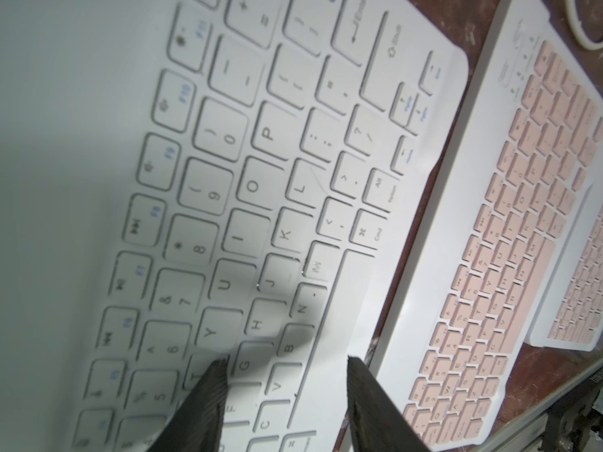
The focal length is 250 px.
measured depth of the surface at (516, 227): 14.6 centimeters.
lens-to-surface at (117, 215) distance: 6.4 centimeters.
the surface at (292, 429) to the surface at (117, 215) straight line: 10.3 centimeters.
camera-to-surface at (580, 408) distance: 27.7 centimeters.
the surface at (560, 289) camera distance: 18.5 centimeters.
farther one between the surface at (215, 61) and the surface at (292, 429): The surface at (292, 429).
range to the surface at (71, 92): 5.6 centimeters.
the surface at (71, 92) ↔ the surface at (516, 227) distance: 19.6 centimeters.
